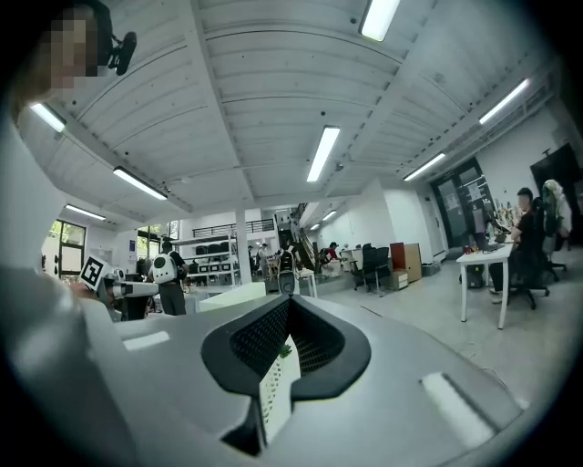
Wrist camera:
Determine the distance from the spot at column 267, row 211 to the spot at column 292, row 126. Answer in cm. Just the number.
487

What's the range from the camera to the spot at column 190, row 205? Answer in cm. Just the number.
335

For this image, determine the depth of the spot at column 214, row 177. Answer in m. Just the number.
2.45

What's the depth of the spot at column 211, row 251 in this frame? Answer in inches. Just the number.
116

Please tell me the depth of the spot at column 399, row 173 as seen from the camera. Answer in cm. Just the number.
312

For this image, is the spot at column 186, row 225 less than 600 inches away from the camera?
Yes

